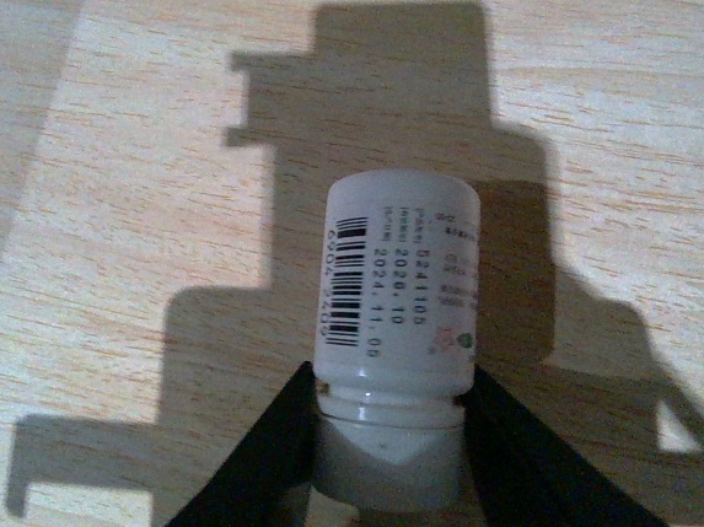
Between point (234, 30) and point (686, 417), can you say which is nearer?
point (686, 417)

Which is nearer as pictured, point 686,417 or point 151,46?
point 686,417

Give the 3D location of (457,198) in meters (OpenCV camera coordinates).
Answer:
(0.018, -0.011, 0.086)

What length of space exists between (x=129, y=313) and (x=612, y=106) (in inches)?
4.76

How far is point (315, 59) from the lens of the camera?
0.12m

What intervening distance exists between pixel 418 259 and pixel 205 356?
0.06 meters

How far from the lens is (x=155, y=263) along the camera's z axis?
114 mm

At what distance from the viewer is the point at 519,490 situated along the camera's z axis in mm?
73

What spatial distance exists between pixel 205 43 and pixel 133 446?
9.8cm

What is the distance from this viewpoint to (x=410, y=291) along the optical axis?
81 mm

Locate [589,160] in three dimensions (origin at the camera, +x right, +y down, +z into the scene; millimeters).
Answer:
(53, -23, 111)

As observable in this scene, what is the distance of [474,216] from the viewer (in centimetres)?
9.0

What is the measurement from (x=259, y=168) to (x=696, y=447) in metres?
0.11

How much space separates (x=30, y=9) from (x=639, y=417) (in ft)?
0.58

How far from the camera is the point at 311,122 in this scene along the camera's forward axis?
0.12 m

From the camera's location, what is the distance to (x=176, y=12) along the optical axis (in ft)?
0.41

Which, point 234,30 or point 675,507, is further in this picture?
point 234,30

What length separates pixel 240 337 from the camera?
109 millimetres

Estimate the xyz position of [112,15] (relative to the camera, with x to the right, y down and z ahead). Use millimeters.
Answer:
(-62, -65, 126)

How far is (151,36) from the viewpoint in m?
0.12

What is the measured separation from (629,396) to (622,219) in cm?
3.8
